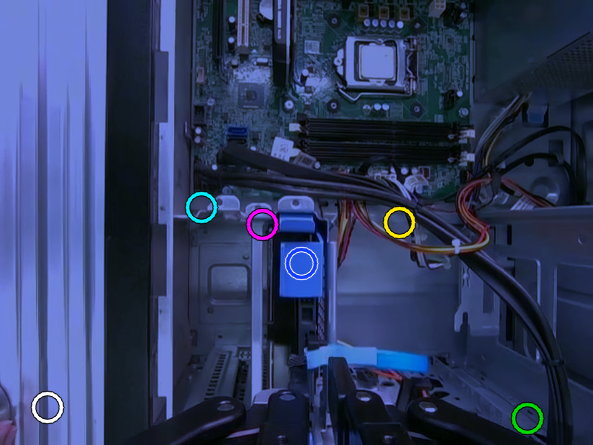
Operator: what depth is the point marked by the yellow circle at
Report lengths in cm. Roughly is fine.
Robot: about 34 centimeters
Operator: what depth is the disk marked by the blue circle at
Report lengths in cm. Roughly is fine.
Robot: about 18 centimeters
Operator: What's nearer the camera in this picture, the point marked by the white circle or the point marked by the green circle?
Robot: the point marked by the green circle
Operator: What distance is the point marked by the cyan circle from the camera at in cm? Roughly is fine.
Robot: about 31 centimeters
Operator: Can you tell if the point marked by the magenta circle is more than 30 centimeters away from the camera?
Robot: no
